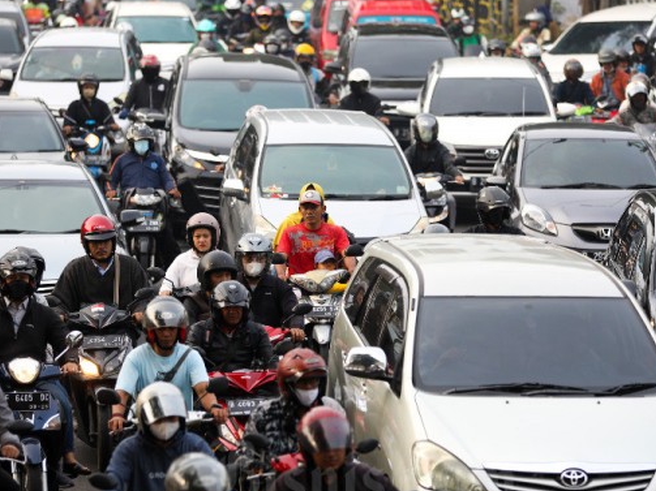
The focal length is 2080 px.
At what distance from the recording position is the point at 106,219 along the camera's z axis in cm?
1393

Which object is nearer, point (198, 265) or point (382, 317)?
point (382, 317)

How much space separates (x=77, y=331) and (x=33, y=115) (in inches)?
367

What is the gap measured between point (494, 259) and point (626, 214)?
4.20m

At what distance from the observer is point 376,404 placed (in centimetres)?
1071

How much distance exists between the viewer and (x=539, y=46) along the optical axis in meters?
34.4

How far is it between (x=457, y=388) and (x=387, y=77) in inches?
769

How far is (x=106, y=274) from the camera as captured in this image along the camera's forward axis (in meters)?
13.9

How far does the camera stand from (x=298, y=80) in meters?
24.2

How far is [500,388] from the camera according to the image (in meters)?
10.3

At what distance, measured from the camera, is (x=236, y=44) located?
33193 millimetres

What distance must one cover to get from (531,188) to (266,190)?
2661 mm

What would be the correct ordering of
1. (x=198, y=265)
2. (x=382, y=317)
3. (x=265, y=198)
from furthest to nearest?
(x=265, y=198)
(x=198, y=265)
(x=382, y=317)

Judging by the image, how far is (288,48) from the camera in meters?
32.9

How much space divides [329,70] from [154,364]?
60.7ft

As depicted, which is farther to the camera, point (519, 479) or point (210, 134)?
point (210, 134)

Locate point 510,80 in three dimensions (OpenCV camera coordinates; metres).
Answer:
(2.24, -2.04, 25.55)

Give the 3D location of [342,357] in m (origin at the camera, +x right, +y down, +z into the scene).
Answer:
(0.08, 0.64, 11.94)

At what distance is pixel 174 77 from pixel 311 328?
10369 mm

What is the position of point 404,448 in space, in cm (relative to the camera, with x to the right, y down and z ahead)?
(37, 97, 993)

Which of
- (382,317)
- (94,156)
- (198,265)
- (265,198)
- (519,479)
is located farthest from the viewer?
(94,156)

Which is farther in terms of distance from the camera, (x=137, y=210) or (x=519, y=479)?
(x=137, y=210)

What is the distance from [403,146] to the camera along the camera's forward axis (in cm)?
2687
